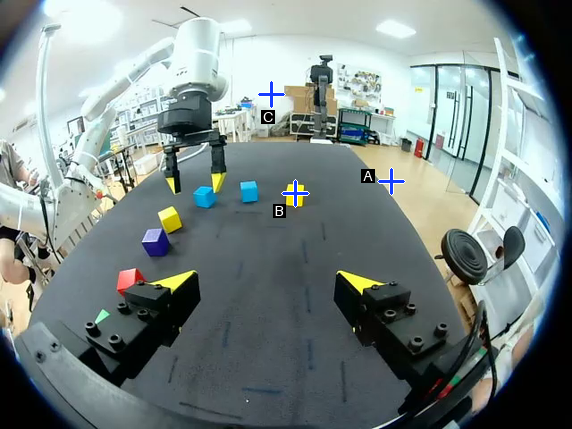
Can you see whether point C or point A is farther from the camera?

point C

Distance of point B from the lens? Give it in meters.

0.34 m

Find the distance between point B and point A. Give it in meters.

2.38 m

